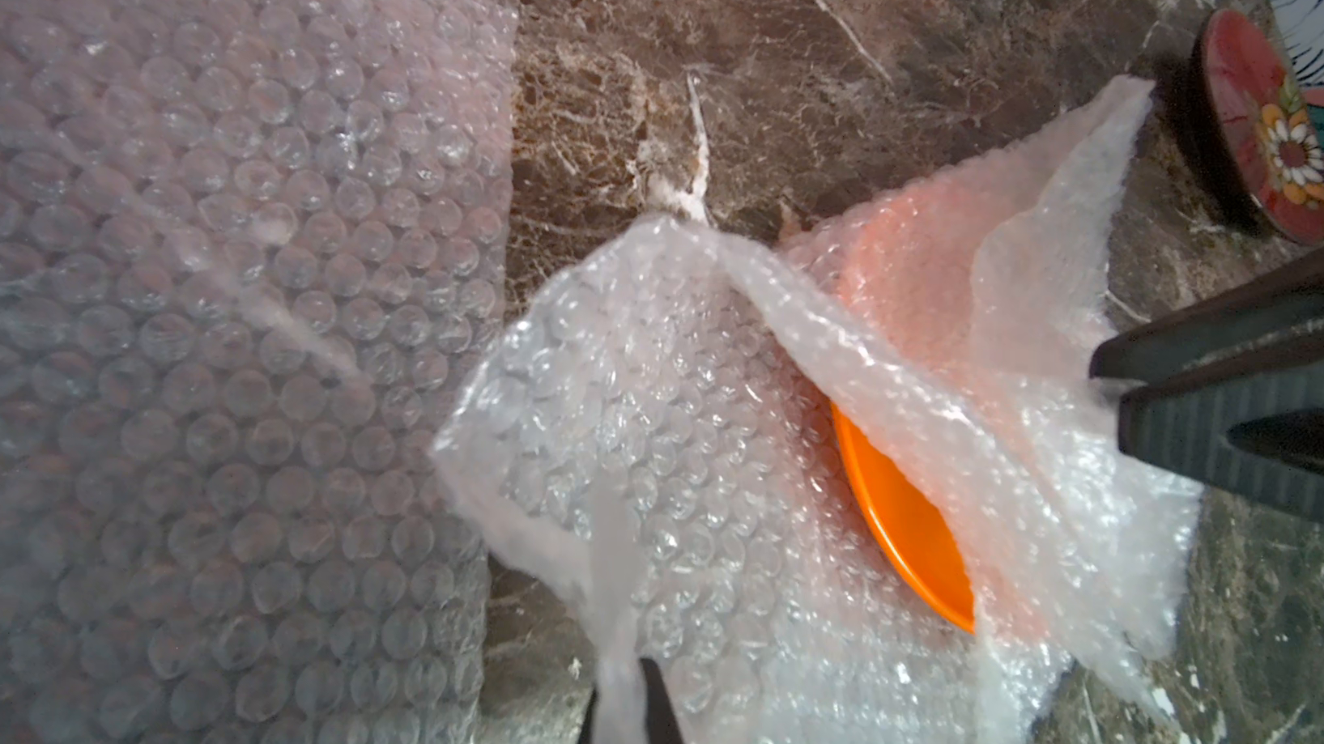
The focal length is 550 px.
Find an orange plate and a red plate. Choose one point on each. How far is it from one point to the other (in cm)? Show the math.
Orange plate: pixel (907, 524), depth ≈ 15.2 cm
Red plate: pixel (1252, 88), depth ≈ 38.5 cm
Gap in the image plane ≈ 43.1 cm
Depth gap = 38.5 - 15.2 = 23.3 cm
Straight-line distance = √(gap in the image plane² + depth gap²) = √(43.1² + 23.3²) = 49.0 cm
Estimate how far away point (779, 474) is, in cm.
15.2
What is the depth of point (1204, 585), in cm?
26.4
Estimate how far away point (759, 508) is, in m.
0.147
